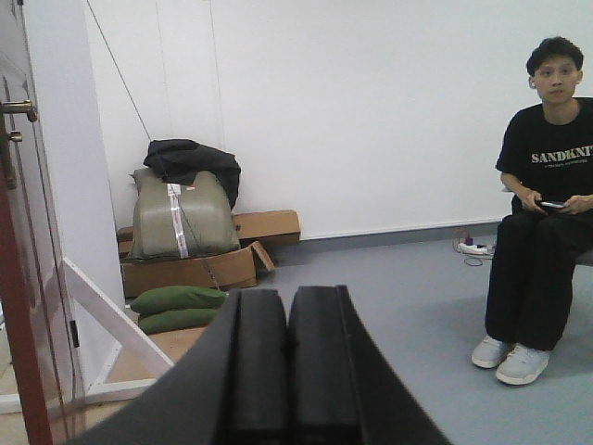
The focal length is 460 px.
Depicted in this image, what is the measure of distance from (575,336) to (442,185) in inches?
62.97

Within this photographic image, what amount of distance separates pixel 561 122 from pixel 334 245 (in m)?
1.904

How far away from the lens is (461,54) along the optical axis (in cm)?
323.5

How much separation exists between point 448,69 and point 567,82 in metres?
1.655

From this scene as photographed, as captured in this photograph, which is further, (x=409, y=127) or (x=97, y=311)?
(x=409, y=127)

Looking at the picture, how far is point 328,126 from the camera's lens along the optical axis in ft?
10.612

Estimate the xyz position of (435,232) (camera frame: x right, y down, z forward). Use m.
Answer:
(1.135, 0.217, 3.475)

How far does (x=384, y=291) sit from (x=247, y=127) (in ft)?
4.724

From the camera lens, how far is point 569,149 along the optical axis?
173.6cm

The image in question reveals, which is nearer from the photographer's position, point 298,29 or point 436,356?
point 436,356

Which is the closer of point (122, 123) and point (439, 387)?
point (439, 387)

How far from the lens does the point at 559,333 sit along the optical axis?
5.580 feet

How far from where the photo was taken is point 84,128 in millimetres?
1975

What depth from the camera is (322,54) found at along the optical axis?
10.283 ft

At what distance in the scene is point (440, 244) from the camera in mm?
3397

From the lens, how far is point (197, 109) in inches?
123.00

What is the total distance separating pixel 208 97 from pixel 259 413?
3.174 metres

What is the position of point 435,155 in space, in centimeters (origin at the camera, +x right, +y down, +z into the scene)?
(109.8, -35.4, 336.2)

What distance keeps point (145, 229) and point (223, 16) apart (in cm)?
149.4

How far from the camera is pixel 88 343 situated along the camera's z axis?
179.4 cm

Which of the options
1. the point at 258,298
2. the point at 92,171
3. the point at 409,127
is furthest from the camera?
the point at 409,127

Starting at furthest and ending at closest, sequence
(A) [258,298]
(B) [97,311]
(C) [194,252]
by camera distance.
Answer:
1. (C) [194,252]
2. (B) [97,311]
3. (A) [258,298]

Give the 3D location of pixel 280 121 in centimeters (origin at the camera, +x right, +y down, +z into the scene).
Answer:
(-3.5, -57.1, 319.5)
